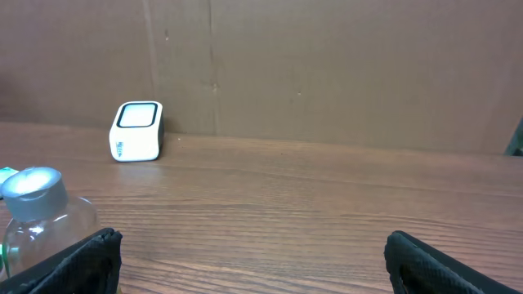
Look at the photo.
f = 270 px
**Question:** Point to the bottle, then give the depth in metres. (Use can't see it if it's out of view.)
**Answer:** <37, 216>, 0.170 metres

